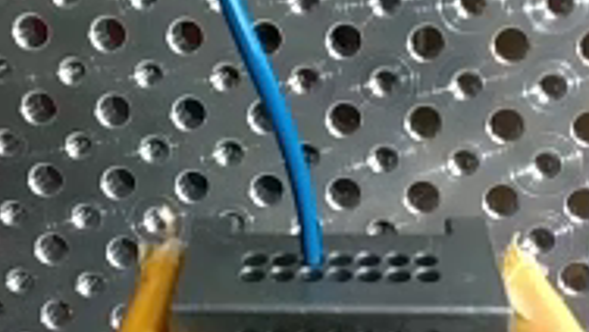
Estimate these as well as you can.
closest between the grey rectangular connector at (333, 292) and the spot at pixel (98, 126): the grey rectangular connector at (333, 292)
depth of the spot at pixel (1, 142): 254mm
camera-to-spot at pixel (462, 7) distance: 225mm
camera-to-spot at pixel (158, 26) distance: 236mm
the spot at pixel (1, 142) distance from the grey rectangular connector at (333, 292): 169mm
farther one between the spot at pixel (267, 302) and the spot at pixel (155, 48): the spot at pixel (155, 48)
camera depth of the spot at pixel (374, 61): 231mm
